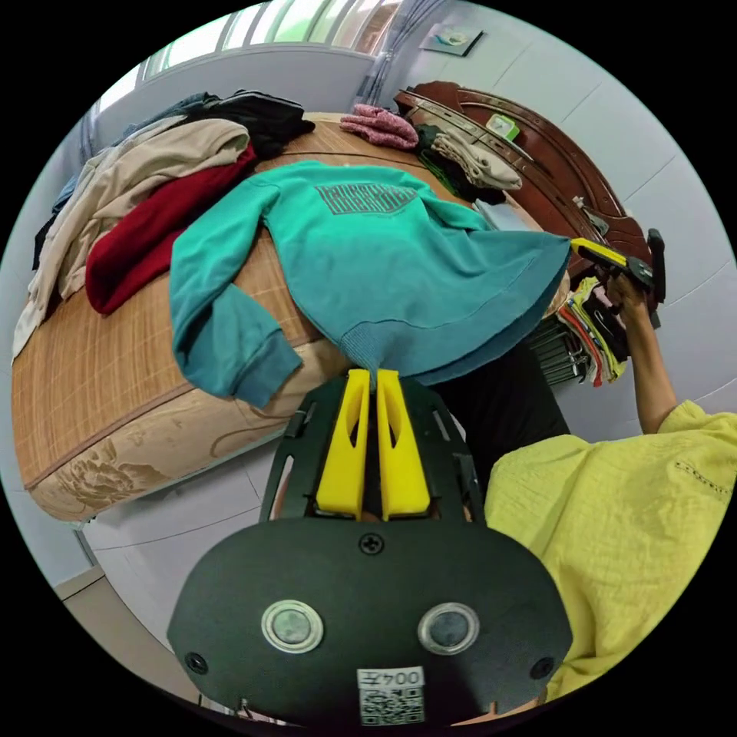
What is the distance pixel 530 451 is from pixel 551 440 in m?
0.059

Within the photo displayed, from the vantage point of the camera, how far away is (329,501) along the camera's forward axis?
0.061 m

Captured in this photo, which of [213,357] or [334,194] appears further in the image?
[334,194]

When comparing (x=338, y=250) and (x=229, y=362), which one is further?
(x=338, y=250)

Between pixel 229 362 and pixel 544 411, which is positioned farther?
pixel 544 411

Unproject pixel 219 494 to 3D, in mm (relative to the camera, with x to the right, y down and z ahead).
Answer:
(-552, 435, 598)

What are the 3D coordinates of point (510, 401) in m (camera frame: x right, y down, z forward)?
(0.274, 0.052, 0.371)

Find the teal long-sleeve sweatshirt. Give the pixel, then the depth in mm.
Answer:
(384, 252), 401 mm

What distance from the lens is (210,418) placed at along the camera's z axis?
26.2 centimetres

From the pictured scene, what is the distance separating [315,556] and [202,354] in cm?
31.3

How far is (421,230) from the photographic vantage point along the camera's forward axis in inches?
17.31

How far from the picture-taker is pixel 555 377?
2.802 feet

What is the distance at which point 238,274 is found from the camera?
1.024ft

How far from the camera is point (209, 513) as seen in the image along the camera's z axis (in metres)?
0.563

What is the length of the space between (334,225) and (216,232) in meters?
0.246

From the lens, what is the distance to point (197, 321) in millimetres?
253

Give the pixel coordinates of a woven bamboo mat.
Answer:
[100,361]

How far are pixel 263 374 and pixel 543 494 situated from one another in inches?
16.08

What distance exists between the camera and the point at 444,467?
71mm
